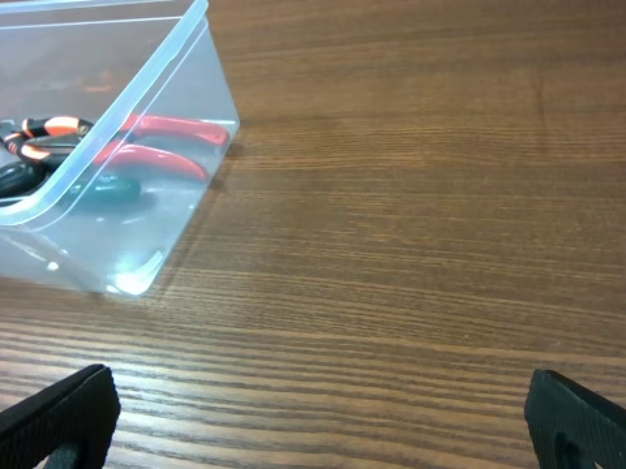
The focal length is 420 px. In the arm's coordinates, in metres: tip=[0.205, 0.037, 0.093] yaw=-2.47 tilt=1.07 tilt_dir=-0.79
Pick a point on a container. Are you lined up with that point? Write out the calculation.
Container: at (101, 60)
Going straight down, the gripper lands at: (366, 460)
Offset right in the image ≈ -0.195 m
Offset up in the image ≈ 0.280 m
Image right, in the arm's axes = (cos(yaw), sin(yaw)) = (cos(-2.47), sin(-2.47)) = (-0.783, -0.622)
Image up, in the arm's axes = (-sin(yaw), cos(yaw)) = (0.622, -0.783)
Move = offset right × image right + offset up × image up = -0.195 × (-0.783, -0.622) + 0.280 × (0.622, -0.783) = (0.327, -0.098) m
New position = tip + move = (0.205, 0.037) + (0.327, -0.098) = (0.532, -0.061) m
Length of the move = √(0.327² + (-0.098)²) = 0.341 m
Lined up (within 0.02 m)? 0.341 ≥ 0.02, so no
